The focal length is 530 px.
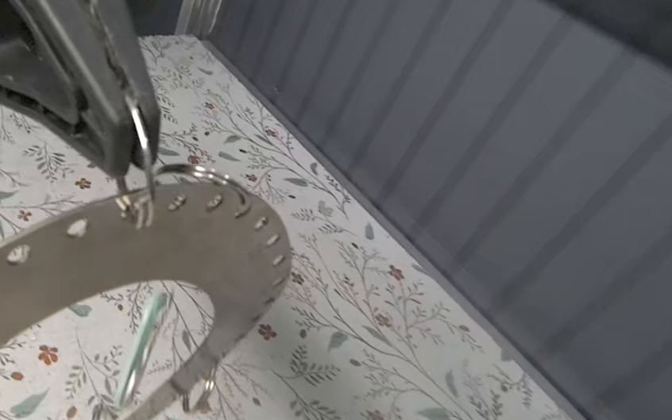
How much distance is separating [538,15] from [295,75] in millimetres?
327

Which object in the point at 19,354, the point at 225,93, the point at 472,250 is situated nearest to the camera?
the point at 19,354

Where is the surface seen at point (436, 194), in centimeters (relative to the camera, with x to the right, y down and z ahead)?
(10.5, -2.0, 71.5)

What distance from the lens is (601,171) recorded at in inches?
23.78

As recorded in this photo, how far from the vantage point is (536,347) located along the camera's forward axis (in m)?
0.678

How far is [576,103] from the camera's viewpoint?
1.977 feet

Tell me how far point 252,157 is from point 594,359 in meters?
0.390

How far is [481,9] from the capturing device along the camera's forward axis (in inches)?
24.96

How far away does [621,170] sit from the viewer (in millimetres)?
594

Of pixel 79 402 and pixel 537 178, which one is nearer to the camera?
pixel 79 402

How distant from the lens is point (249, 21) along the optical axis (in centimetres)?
85.7

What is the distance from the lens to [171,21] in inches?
34.66

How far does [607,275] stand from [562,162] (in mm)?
104

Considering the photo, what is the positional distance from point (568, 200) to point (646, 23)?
15.9cm

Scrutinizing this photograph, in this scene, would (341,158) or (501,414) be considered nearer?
(501,414)

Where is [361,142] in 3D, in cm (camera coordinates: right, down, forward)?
(2.4, -8.6, 76.8)

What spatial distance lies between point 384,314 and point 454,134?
21.5cm

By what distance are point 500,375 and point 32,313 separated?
575 millimetres

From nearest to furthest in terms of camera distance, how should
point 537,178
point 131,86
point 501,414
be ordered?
point 131,86 < point 501,414 < point 537,178

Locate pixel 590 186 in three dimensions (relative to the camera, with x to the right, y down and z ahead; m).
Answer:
(0.218, -0.025, 0.613)

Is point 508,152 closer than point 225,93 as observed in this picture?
Yes

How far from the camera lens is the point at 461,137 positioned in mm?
678

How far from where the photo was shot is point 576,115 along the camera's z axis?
23.82 inches
